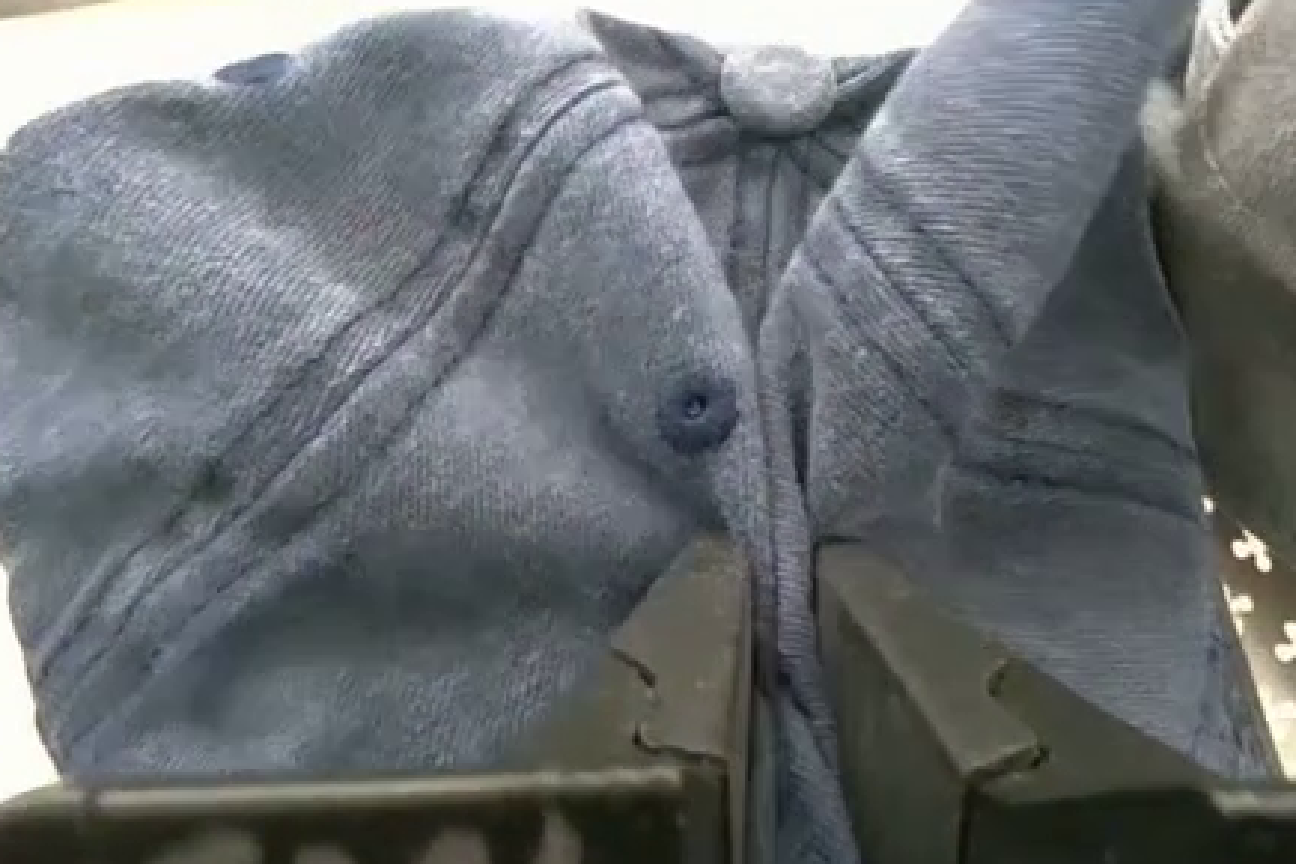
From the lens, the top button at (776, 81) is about 12.8 cm away.
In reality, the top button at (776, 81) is 1.5 cm wide.
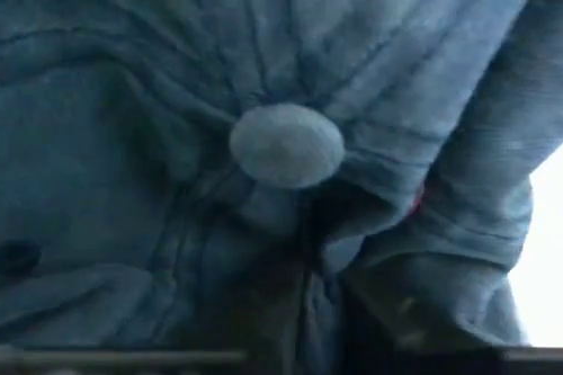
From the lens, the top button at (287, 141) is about 7.8 cm away.
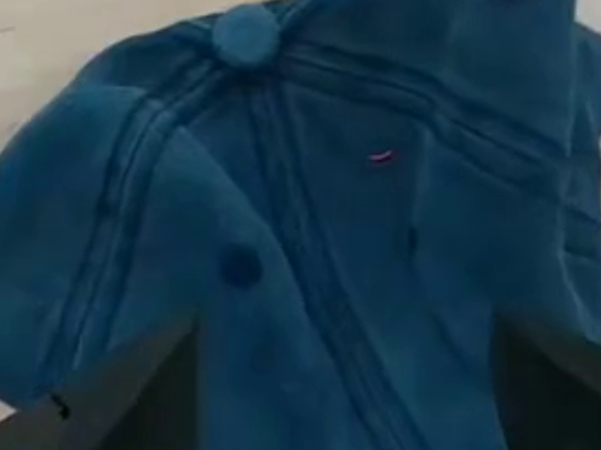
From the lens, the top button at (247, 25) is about 19.1 cm away.
